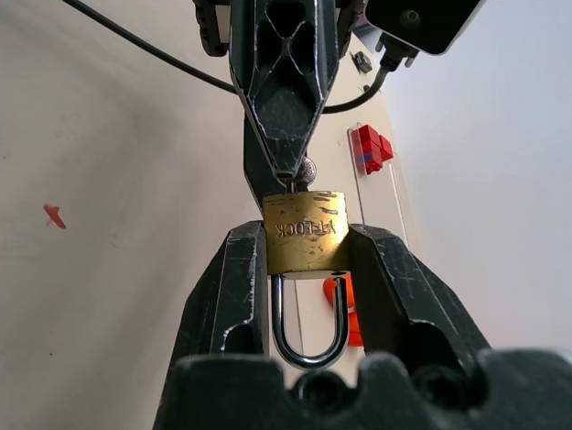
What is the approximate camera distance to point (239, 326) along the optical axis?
62 mm

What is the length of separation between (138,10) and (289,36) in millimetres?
259

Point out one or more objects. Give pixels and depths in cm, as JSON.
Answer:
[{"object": "brass padlock", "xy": [306, 232], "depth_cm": 10.1}]

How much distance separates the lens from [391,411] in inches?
1.97

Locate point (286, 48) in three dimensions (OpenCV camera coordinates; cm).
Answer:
(0.0, -4.2, 9.0)

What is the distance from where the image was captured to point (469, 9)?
142mm

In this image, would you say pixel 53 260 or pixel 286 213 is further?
pixel 53 260

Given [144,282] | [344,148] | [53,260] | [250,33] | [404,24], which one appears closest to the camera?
[250,33]

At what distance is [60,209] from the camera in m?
0.202

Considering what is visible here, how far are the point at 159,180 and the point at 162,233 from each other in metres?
0.040

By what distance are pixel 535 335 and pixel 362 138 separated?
37.0 centimetres

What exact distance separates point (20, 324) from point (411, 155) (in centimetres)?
64.5

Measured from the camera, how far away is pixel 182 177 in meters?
0.277

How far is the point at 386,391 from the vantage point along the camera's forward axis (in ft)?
0.173

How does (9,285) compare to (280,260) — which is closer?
(280,260)

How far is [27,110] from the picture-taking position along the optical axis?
0.202 meters

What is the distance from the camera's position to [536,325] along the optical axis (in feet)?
1.678

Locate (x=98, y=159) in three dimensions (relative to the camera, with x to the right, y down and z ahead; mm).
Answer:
(-121, -36, 229)
